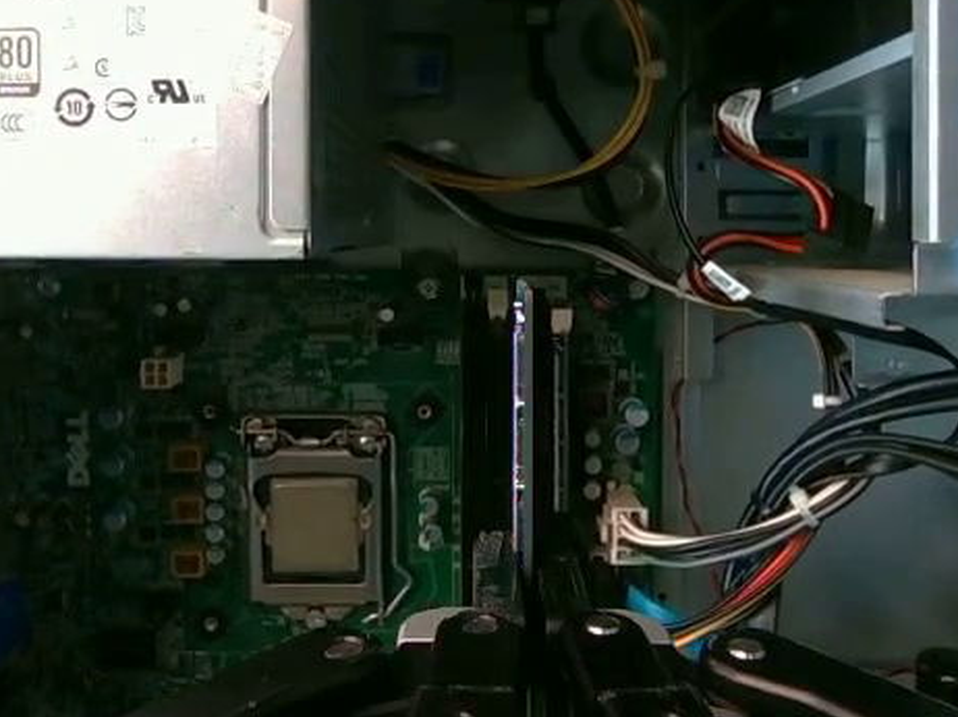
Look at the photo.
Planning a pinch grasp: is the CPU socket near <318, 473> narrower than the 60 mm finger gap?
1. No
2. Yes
2
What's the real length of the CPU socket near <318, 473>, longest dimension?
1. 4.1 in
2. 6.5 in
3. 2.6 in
3
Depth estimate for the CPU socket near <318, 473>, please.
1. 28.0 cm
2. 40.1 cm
1
